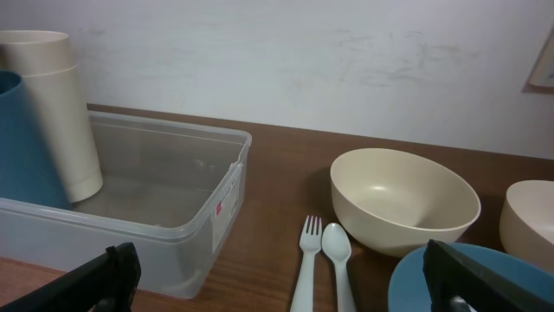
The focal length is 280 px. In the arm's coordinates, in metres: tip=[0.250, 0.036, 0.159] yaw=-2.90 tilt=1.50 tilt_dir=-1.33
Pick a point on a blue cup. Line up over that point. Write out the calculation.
Blue cup: at (13, 142)
Going straight down, the gripper lands: below the picture
Offset right in the picture ≈ -0.229 m
Offset up in the picture ≈ 0.152 m
Picture right, in the arm's axes = (cos(yaw), sin(yaw)) = (cos(-2.90), sin(-2.90)) = (-0.971, -0.239)
Picture up, in the arm's axes = (-sin(yaw), cos(yaw)) = (0.239, -0.971)
Move = offset right · picture right + offset up · picture up = -0.229 · (-0.971, -0.239) + 0.152 · (0.239, -0.971) = (0.259, -0.093) m
New position = tip + move = (0.250, 0.036) + (0.259, -0.093) = (0.509, -0.057) m
Distance to move = √(0.259² + (-0.093)²) = 0.275 m
Lined up to begin with (within 0.02 m)? 0.275 ≥ 0.02, so no
